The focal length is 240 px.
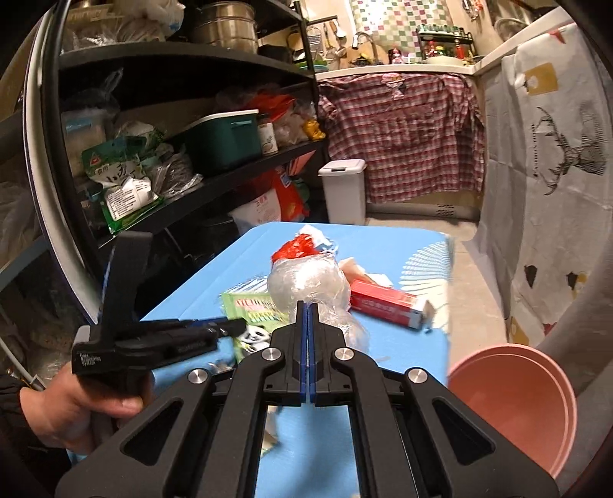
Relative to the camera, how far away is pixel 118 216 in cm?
33.2

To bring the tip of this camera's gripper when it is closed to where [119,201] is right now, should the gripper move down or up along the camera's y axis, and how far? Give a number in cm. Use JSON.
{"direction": "up", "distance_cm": 13.1}

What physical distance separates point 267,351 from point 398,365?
203 millimetres

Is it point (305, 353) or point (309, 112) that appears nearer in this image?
point (305, 353)

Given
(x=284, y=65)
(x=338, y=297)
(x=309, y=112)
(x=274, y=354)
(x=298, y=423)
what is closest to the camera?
(x=274, y=354)

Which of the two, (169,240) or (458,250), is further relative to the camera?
(458,250)

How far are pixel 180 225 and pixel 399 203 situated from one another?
3.555ft

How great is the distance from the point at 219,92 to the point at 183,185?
0.486 m

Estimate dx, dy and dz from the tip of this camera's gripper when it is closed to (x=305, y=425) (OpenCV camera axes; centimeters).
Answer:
(-0.2, 13.2, 5.3)

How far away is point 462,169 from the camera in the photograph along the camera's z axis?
897mm

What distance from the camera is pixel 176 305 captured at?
372 mm

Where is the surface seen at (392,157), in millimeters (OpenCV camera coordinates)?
(420, -460, 1038)

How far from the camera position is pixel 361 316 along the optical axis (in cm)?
29.7

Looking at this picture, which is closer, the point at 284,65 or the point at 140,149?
the point at 140,149

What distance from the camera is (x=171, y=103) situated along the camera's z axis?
2.230ft

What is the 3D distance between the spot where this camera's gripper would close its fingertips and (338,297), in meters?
0.038

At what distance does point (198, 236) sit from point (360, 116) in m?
0.915

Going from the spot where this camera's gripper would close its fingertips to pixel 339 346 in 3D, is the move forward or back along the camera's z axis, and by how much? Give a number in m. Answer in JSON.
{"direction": "back", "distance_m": 0.041}

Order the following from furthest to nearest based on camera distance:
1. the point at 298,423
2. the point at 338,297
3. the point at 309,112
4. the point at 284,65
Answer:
the point at 309,112 → the point at 284,65 → the point at 298,423 → the point at 338,297

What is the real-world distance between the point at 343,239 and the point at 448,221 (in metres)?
0.950

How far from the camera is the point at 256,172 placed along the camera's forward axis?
656 millimetres

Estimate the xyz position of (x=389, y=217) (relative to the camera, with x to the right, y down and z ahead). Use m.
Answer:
(0.462, -0.192, 1.252)

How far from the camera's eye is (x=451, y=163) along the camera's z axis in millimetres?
910

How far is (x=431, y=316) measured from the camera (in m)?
0.245

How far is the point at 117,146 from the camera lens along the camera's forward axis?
1.099ft

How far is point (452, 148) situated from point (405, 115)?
0.889 ft

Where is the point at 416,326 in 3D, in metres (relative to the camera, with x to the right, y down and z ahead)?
(0.134, 0.092, 0.255)
